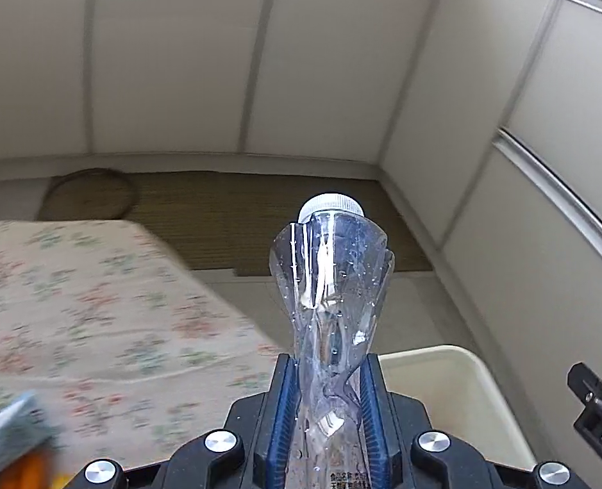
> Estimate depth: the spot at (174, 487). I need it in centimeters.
about 6.1 cm
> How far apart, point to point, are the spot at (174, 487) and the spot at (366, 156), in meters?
about 1.119 m
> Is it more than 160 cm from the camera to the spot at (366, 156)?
no
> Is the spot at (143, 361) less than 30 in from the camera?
yes
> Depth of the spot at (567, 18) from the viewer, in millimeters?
about 468 mm
